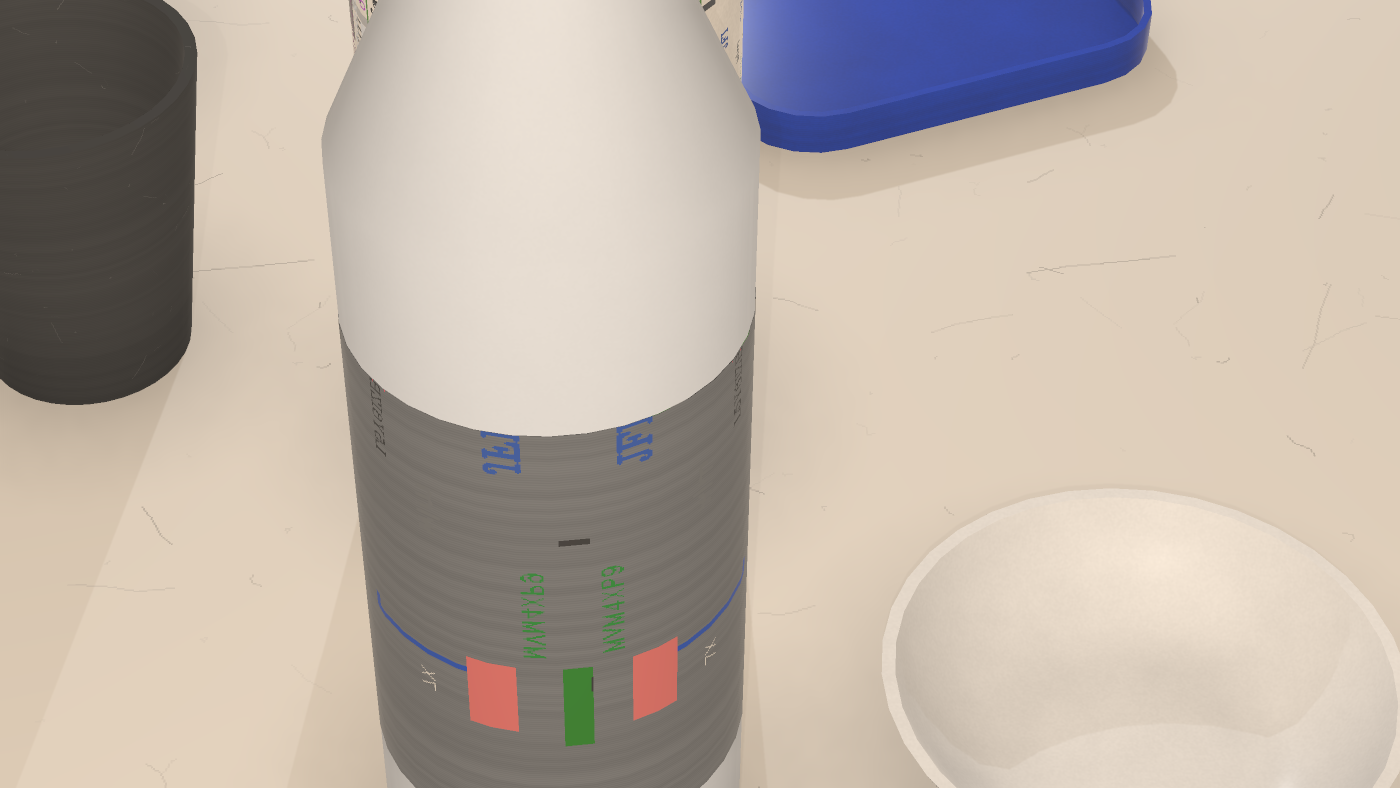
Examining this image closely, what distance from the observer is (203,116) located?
0.785 metres

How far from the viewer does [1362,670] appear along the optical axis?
0.606m

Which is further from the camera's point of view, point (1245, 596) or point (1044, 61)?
point (1044, 61)

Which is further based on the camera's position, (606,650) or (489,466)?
(606,650)

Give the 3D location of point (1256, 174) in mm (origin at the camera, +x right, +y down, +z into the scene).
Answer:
(157, -62, 770)

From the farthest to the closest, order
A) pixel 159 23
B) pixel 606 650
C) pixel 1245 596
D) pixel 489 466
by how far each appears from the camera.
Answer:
pixel 159 23
pixel 1245 596
pixel 606 650
pixel 489 466

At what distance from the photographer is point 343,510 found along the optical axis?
0.667 meters

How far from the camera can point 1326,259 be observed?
2.435 ft

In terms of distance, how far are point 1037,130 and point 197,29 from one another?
252 mm

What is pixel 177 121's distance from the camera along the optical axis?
2.131 ft

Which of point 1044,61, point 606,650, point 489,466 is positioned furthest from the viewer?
point 1044,61

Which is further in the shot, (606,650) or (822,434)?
(822,434)

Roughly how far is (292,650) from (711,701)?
135mm

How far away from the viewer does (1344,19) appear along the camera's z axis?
32.57 inches

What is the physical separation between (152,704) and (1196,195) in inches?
12.80

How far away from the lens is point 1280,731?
2.004 feet

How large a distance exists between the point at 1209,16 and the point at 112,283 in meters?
0.351

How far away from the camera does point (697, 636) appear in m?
0.520

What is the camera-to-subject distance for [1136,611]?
2.086 ft

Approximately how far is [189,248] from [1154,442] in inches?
9.79

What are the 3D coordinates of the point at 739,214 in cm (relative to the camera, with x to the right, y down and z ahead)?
(0.7, -3.0, 46.3)

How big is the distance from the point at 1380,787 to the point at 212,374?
12.25 inches

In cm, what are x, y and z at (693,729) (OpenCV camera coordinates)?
(-0.1, 6.6, 53.8)
